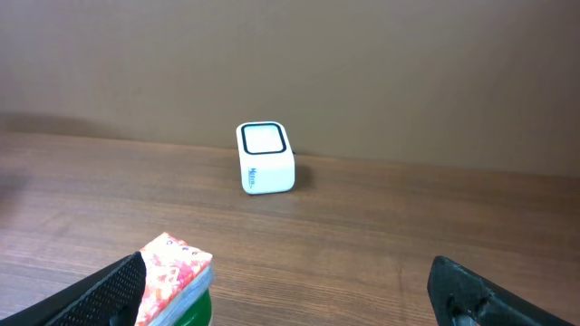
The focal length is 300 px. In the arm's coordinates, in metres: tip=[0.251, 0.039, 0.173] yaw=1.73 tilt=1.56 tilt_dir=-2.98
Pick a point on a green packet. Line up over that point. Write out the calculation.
Green packet: at (202, 304)
Spot straight below the gripper: below the picture
Gap right in the picture ~ -0.055 m
Gap up in the picture ~ 0.066 m
Picture right, in the arm's axes = (cos(yaw), sin(yaw)) = (cos(1.73), sin(1.73)) = (-0.159, 0.987)
Picture up, in the arm's axes = (-sin(yaw), cos(yaw)) = (-0.987, -0.159)
Move = gap right * picture right + gap up * picture up = -0.055 * (-0.159, 0.987) + 0.066 * (-0.987, -0.159) = (-0.056, -0.065) m
Goal = tip + move = (0.251, 0.039) + (-0.056, -0.065) = (0.195, -0.026) m
Distance to move = sqrt((-0.056)**2 + (-0.065)**2) = 0.086 m
Lined up to begin with (within 0.02 m)? 0.086 >= 0.02, so no
